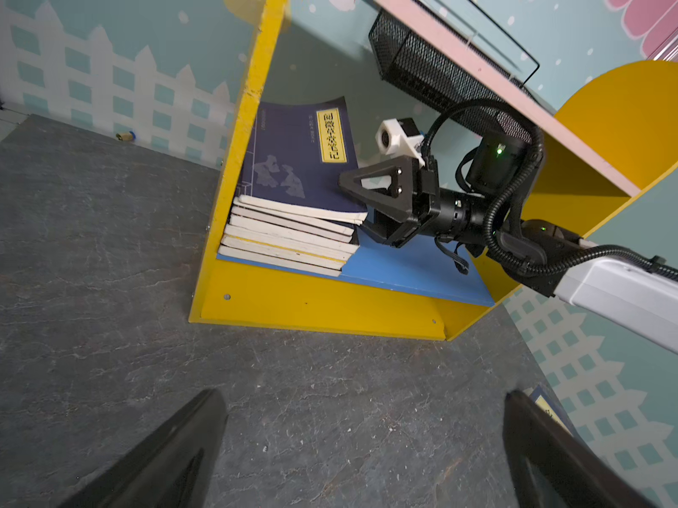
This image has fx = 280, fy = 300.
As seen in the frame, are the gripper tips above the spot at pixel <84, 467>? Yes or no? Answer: yes
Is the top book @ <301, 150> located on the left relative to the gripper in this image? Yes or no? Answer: yes
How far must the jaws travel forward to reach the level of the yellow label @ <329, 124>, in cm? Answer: approximately 34.1 cm
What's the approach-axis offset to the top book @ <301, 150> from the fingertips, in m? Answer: approximately 0.295 m
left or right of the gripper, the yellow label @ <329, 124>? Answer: left
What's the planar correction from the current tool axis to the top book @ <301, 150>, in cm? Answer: left 6.8 cm / up 3.0 cm
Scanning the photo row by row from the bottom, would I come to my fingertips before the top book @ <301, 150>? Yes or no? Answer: yes
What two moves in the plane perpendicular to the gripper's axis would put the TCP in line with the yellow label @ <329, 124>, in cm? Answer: left 3.7 cm / up 5.4 cm
